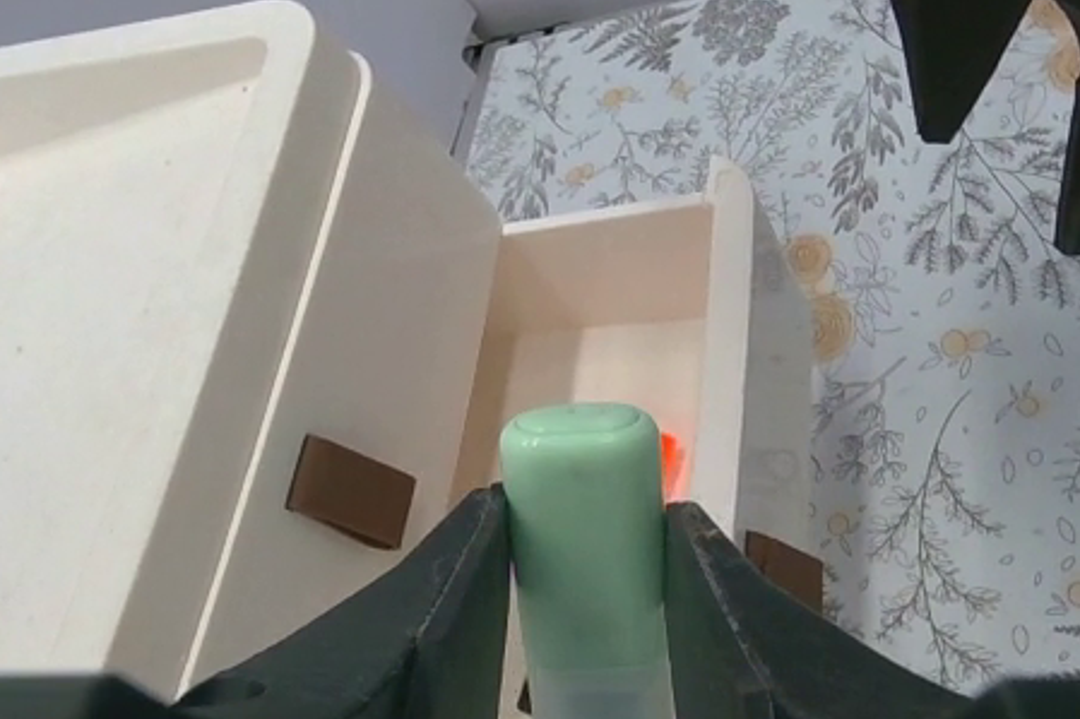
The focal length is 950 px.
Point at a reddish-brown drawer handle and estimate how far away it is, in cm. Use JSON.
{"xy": [342, 489], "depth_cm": 24.6}
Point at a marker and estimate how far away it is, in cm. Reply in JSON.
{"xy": [578, 465], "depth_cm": 13.6}
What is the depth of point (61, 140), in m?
0.325
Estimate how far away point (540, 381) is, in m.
0.387
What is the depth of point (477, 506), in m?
0.136
